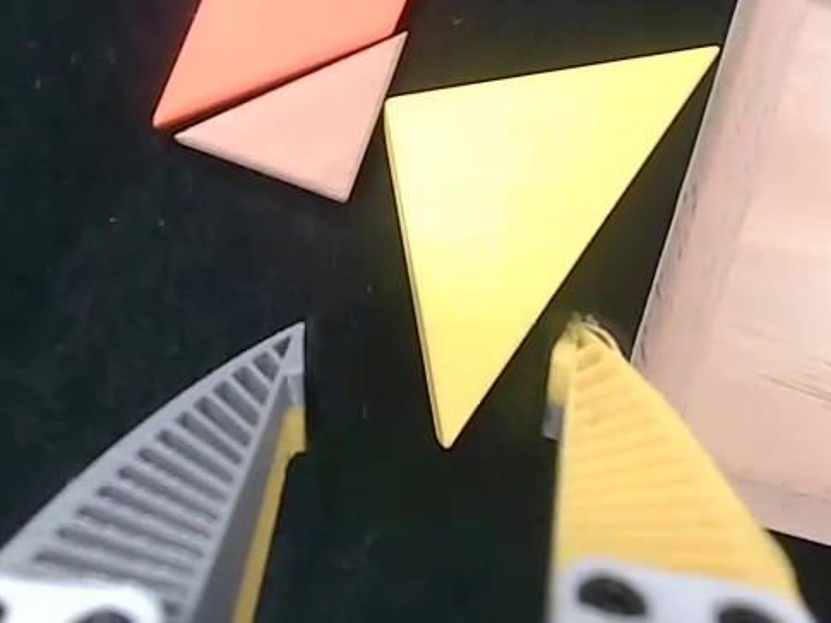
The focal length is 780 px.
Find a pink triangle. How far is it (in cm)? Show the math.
Location: (304, 129)
Edges: (289, 84), (341, 199)
Span in pixels = √((341 - 289)² + (199 - 84)²) = 126 px
Physical span ≈ 2.3 cm
Distance from the camera = focal length · physical span / span in pixels = 780 · 2.3 / 126 = 14.2 cm
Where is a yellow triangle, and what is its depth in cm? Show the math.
Location: (508, 207)
Edges: (384, 113), (584, 249)
Span in pixels = √((584 - 384)² + (249 - 113)²) = 242 px
Physical span ≈ 4.6 cm
Distance from the camera = focal length · physical span / span in pixels = 780 · 4.6 / 242 = 14.8 cm
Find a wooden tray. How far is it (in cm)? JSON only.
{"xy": [730, 156], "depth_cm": 15.6}
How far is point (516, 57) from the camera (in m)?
0.15
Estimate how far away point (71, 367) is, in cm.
14.9
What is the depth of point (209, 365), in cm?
15.2
